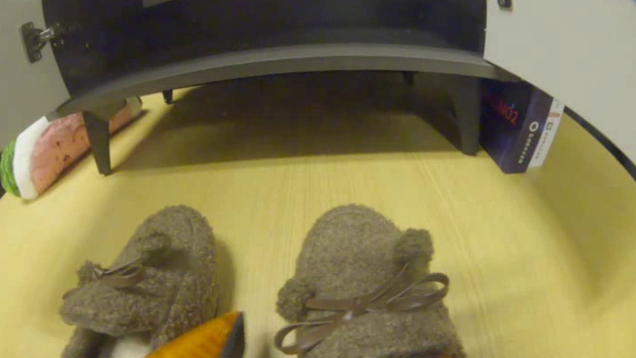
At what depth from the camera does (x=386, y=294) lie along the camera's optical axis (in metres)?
0.111

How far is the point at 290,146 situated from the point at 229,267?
17.3 centimetres

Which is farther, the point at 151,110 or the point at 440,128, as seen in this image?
the point at 151,110

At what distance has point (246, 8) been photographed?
395 mm

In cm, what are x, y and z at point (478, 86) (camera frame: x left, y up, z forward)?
(-17.8, 11.8, 26.2)

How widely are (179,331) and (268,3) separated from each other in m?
0.509

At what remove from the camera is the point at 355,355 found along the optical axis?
8.5 centimetres

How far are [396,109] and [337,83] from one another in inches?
5.72

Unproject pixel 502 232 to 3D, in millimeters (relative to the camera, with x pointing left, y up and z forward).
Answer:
(-163, -49, 207)

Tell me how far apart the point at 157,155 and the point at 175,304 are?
10.36 inches

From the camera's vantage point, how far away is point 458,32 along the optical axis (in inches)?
11.28

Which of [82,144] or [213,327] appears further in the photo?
[82,144]

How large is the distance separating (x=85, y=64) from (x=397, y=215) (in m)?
0.408

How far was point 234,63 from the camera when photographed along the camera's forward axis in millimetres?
220

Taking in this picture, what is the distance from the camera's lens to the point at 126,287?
0.106m

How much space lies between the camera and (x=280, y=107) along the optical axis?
0.408 m

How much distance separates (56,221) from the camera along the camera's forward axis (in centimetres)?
22.5

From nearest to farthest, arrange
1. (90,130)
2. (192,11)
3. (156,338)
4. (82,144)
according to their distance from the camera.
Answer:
(156,338) → (90,130) → (82,144) → (192,11)

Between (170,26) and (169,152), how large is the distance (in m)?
0.302

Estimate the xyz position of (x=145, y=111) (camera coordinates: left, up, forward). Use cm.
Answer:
(32.3, 15.5, 45.7)

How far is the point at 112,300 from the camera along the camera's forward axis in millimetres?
96

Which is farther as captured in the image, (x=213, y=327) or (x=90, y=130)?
(x=90, y=130)

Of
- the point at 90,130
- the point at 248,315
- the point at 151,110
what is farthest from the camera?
the point at 151,110
